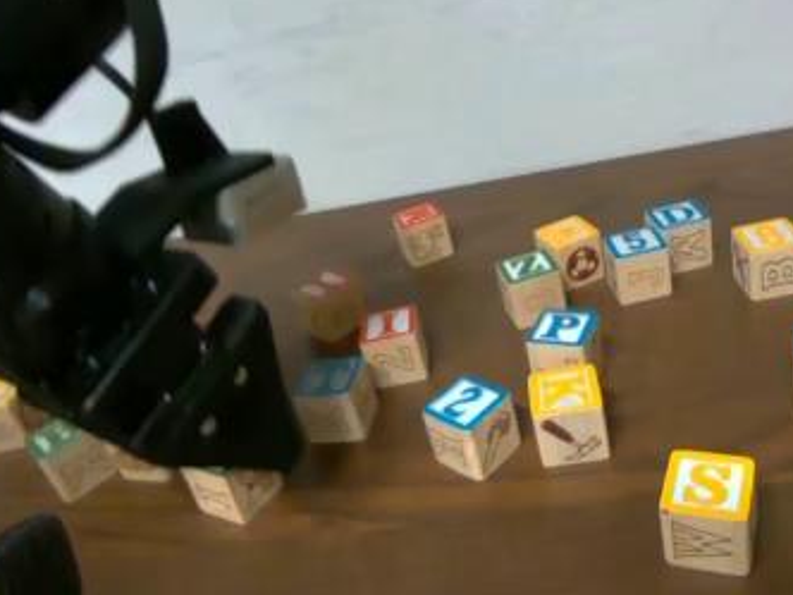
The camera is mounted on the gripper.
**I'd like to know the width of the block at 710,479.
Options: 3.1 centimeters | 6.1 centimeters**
3.1 centimeters

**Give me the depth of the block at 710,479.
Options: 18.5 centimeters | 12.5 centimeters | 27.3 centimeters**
27.3 centimeters

